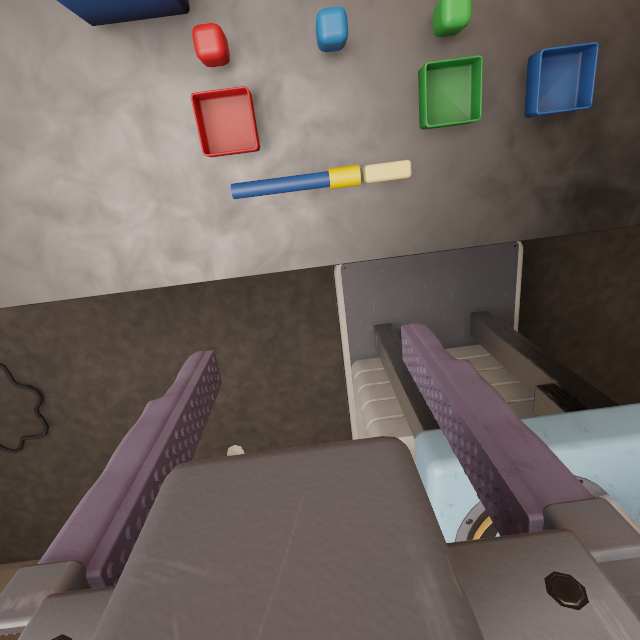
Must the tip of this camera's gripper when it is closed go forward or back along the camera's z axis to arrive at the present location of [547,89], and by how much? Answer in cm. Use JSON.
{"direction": "forward", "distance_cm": 32.1}

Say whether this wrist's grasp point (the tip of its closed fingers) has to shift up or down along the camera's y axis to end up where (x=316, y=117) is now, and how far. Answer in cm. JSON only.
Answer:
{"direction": "up", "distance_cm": 27.7}

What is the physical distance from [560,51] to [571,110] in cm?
7.0

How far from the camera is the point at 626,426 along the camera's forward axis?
297 millimetres

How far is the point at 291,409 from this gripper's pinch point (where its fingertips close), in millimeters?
1398

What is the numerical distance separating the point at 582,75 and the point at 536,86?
0.230 feet

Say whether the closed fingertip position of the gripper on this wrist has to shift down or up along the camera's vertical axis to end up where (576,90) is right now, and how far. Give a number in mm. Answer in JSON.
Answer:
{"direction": "up", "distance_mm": 311}

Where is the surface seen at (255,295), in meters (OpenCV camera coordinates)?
(-0.228, -0.087, 1.348)

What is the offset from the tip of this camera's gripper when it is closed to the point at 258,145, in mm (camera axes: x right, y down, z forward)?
(-73, -235, 311)

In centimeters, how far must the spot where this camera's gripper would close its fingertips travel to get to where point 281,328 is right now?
123.6

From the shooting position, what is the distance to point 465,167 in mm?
520

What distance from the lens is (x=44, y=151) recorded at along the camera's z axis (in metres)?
0.491

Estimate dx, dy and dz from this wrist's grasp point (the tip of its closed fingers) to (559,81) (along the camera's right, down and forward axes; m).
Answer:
(0.310, -0.320, 0.318)

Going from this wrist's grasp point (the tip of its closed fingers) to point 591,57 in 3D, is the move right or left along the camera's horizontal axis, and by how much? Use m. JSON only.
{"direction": "right", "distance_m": 0.334}

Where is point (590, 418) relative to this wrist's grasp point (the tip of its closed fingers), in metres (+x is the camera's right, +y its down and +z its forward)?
(0.225, 0.065, 0.143)

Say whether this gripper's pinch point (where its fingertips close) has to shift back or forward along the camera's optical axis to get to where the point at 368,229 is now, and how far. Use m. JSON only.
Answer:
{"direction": "forward", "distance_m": 0.376}

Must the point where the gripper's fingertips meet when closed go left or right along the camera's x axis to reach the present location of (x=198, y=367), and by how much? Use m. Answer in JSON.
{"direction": "left", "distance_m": 0.043}

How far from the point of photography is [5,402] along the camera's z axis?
145.4cm

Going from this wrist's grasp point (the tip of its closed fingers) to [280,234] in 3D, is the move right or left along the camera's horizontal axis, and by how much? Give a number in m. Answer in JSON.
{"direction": "left", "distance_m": 0.052}

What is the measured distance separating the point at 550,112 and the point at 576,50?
80mm
